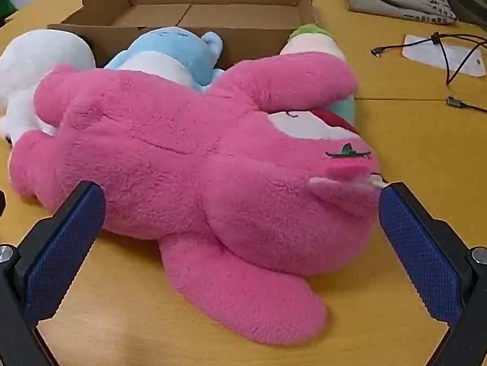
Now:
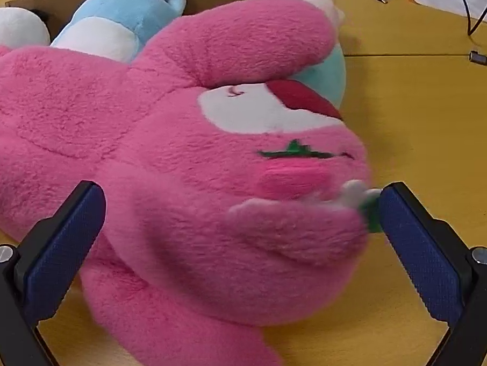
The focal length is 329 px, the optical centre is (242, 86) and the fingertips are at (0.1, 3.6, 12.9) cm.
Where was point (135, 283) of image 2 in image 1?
[217, 250]
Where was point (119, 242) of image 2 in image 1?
[220, 212]
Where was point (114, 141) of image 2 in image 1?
[214, 143]
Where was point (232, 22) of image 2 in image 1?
[286, 68]
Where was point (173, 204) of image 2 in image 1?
[272, 178]
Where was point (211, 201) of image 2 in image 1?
[297, 176]
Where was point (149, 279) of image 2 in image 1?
[232, 244]
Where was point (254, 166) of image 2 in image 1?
[319, 159]
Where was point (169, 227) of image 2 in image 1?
[267, 195]
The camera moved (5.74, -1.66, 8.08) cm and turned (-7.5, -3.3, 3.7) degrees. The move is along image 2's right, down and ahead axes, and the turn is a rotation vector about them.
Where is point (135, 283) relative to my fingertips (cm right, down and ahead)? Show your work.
In image 1: (217, 250)
Lens distortion: too large to triangulate
Estimated depth ≈ 14.8 cm
Right of the camera ≈ -5.8 cm
Down from the camera ≈ 10.6 cm
From the fingertips = (right, down, depth) - fingertips = (-5.8, 10.6, 14.8) - (0.1, 3.6, 12.9) = (-5.9, 7.0, 1.9) cm
Is that point where the fingertips would close? no
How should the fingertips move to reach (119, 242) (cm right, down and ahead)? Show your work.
In image 1: (220, 212)
Lens distortion: too large to triangulate
Estimated depth ≈ 12.6 cm
Right of the camera ≈ -5.4 cm
Down from the camera ≈ 6.9 cm
From the fingertips = (right, down, depth) - fingertips = (-5.4, 6.9, 12.6) - (0.1, 3.6, 12.9) = (-5.5, 3.3, -0.3) cm
Is that point where the fingertips would close? no
